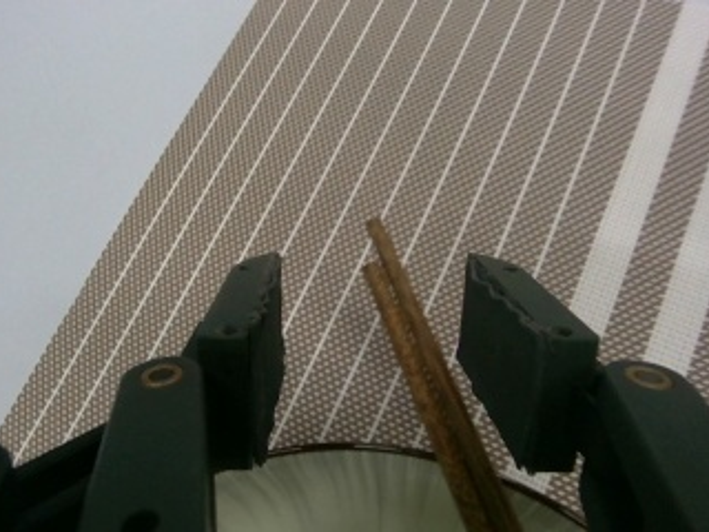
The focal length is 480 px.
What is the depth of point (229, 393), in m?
0.074
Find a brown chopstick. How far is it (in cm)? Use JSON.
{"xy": [484, 504], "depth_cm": 10.4}
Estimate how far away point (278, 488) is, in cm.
11.9
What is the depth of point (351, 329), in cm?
15.2
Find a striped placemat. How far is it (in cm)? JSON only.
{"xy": [561, 138], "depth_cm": 15.8}
